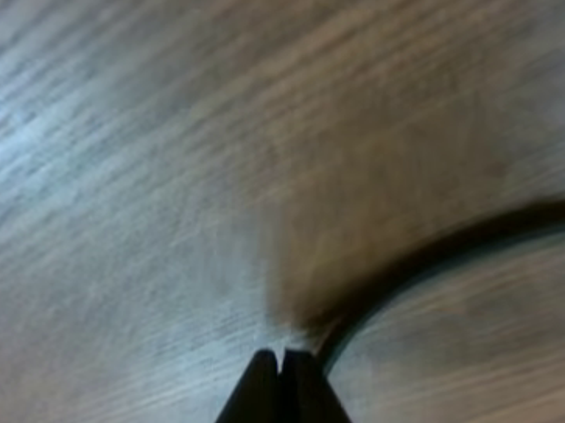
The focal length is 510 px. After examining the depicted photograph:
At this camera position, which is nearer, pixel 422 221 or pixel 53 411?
pixel 422 221

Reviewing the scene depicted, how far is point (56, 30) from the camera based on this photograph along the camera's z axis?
0.08 m

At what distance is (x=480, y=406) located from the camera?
108 millimetres

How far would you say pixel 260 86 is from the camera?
79 mm

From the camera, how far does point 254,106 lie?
8.0cm

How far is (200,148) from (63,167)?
26 mm

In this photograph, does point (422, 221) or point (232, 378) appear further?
point (232, 378)

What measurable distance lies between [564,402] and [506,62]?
7.4 centimetres

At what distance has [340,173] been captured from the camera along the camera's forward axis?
85 millimetres

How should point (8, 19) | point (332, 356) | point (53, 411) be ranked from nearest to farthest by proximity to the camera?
point (8, 19) → point (332, 356) → point (53, 411)

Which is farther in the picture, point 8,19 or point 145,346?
point 145,346

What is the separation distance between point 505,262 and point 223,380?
6.4cm

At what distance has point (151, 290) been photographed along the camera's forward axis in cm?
10.2

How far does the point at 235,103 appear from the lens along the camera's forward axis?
0.264 ft

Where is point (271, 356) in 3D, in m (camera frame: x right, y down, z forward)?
(-0.002, 0.025, 0.088)

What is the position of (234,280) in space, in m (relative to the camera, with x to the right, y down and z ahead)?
(-0.009, 0.013, 0.098)

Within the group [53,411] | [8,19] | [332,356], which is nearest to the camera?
[8,19]

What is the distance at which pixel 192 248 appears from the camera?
96 millimetres

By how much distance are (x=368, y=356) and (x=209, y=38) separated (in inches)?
2.72

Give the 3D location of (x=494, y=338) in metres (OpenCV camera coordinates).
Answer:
(0.041, 0.025, 0.099)

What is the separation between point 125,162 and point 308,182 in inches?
1.27

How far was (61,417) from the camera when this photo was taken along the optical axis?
125mm

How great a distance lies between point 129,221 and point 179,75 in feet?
0.10
